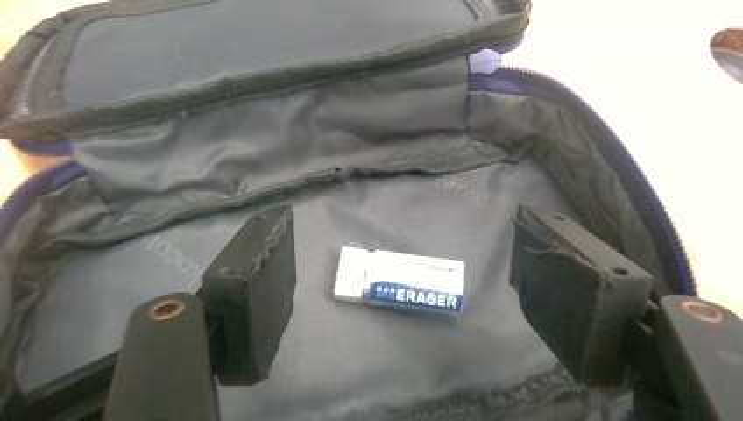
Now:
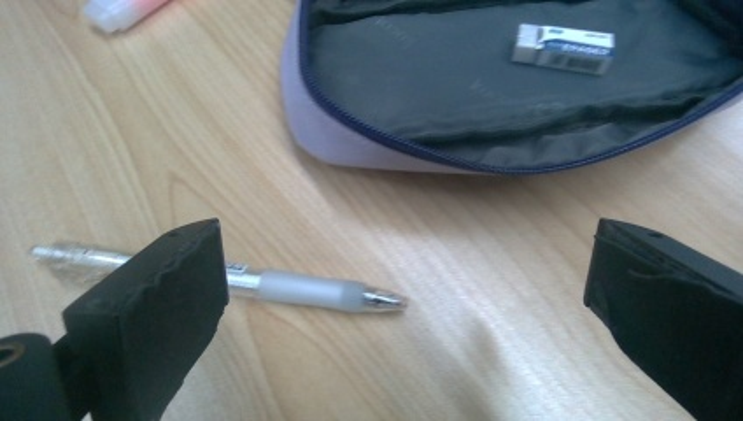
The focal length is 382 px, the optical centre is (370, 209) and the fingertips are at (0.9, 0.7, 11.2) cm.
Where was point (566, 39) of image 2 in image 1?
[400, 281]
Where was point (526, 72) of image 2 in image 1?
[354, 323]
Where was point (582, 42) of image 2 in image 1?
[421, 287]
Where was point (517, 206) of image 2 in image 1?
out of view
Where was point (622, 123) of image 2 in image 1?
out of view
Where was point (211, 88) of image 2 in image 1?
out of view
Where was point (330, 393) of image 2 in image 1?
out of view
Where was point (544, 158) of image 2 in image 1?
out of view
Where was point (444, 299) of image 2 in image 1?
out of view
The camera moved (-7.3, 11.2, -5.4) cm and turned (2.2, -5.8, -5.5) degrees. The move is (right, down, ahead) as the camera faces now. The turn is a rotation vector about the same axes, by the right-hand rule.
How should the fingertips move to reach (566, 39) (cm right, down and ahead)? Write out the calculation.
Match in image 1: (400, 281)
Lens distortion: small
With the camera's turn undone = (400, 281) rotated by (-2.2, 5.8, 5.5) degrees = (432, 302)
Disparity in y = 302 − 39 = 263 px
Pixels from centre = 302 − 209 = 93 px
Depth = (focal length × move down − pixels from centre × move ahead) ÷ disparity = (382 × 11.2 − 93 × (-5.4)) ÷ 263 = (4278.4 − (-502.2)) ÷ 263 = 4780.6 ÷ 263 = 18.2 cm
Right of the camera = (x − centre x) × depth ÷ focal length = (566 − 370) × 18.2 ÷ 382 = 9.3 cm
Down from the camera = (y − centre y) × depth ÷ focal length = (39 − 209) × 18.2 ÷ 382 = -8.1 cm
From the fingertips = (right, down, depth) − fingertips = (9.3, -8.1, 18.2) − (0.9, 0.7, 11.2) = (8.4, -8.8, 7.0) cm
If I closed now, would that point be between the fingertips? no
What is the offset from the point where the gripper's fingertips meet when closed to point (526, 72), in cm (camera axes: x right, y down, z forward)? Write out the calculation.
Match in image 1: (354, 323)
Lens distortion: small
With the camera's turn undone = (354, 323) rotated by (-2.2, 5.8, 5.5) degrees = (381, 339)
Disparity in y = 339 − 72 = 267 px
Pixels from centre = 339 − 209 = 130 px
Depth = (focal length × move down − pixels from centre × move ahead) ÷ disparity = (382 × 11.2 − 130 × (-5.4)) ÷ 267 = (4278.4 − (-702)) ÷ 267 = 4980.4 ÷ 267 = 18.7 cm
Right of the camera = (x − centre x) × depth ÷ focal length = (526 − 370) × 18.7 ÷ 382 = 7.6 cm
Down from the camera = (y − centre y) × depth ÷ focal length = (72 − 209) × 18.7 ÷ 382 = -6.7 cm
From the fingertips = (right, down, depth) − fingertips = (7.6, -6.7, 18.7) − (0.9, 0.7, 11.2) = (6.7, -7.4, 7.5) cm
If I closed now, would that point be between the fingertips? no
